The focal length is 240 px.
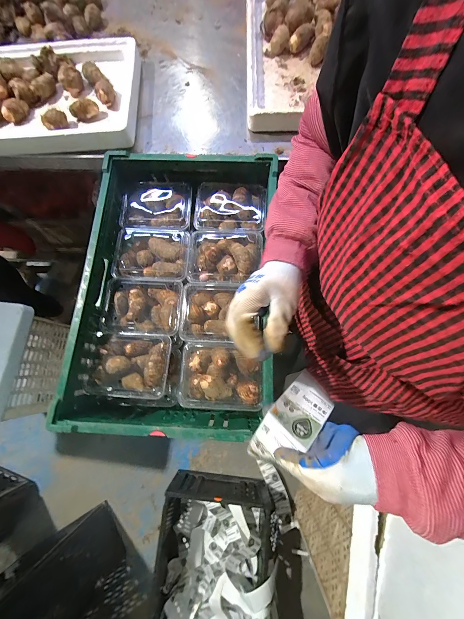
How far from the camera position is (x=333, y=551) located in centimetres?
70.8

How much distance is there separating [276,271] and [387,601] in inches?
28.84

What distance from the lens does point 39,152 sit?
0.60 metres

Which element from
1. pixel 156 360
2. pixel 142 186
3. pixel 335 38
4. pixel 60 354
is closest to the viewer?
pixel 335 38

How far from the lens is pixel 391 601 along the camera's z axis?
50.9cm

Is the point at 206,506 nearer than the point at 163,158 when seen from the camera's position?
No

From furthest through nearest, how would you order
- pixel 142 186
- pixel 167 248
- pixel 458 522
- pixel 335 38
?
1. pixel 142 186
2. pixel 167 248
3. pixel 458 522
4. pixel 335 38

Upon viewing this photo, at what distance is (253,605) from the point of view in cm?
84.9

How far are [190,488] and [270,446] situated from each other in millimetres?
862

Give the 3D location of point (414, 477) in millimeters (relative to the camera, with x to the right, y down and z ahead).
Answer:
(165, 151, 221)

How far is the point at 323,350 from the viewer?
44.3 centimetres

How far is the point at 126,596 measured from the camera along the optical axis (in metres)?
1.04

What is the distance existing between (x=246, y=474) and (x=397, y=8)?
4.486ft

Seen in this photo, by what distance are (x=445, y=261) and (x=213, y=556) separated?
1.36 metres

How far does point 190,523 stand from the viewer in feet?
3.47

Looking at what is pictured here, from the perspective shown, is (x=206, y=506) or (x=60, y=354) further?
(x=206, y=506)

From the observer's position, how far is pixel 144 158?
23.02 inches

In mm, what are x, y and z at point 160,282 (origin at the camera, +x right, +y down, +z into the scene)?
(-168, -64, 574)

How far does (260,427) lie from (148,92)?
0.83 m

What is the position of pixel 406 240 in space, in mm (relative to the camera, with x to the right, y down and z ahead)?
(120, -47, 169)

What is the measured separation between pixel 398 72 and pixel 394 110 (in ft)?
0.07

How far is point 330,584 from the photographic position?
66.4cm

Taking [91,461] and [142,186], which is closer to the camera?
[142,186]
